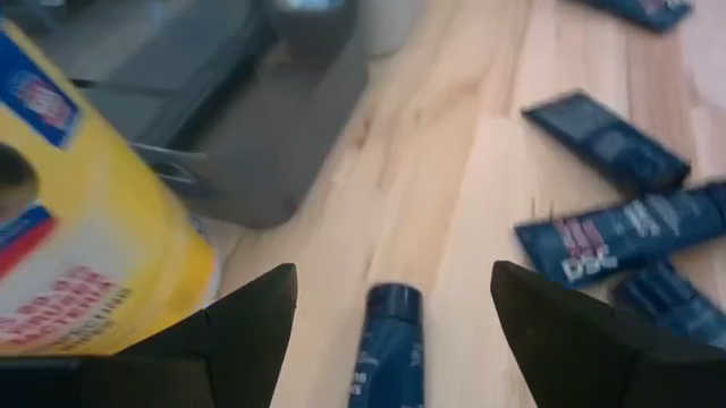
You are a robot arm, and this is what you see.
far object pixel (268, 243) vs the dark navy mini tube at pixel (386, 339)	pixel (268, 243)
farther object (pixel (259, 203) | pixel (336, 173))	pixel (336, 173)
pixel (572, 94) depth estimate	26cm
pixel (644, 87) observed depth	26cm
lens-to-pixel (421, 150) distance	26cm
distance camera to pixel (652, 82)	26cm
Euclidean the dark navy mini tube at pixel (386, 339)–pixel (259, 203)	11cm
